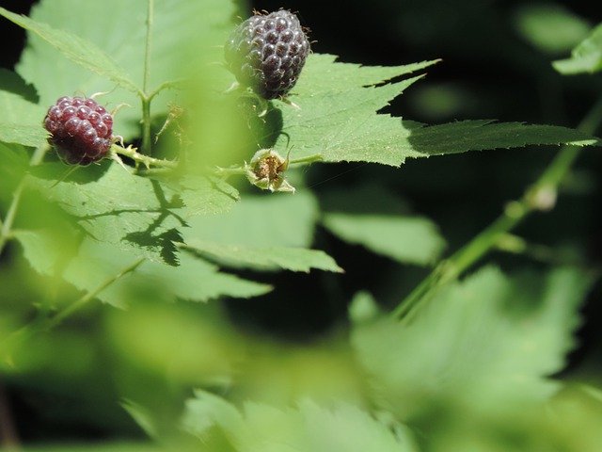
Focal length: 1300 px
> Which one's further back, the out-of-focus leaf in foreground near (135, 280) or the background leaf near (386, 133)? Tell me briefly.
The farther one is the out-of-focus leaf in foreground.
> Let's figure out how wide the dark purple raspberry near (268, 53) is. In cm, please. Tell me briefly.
The dark purple raspberry near (268, 53): about 1.3 cm.
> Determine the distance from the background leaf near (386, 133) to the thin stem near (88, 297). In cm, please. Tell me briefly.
Roughly 5.9 cm.
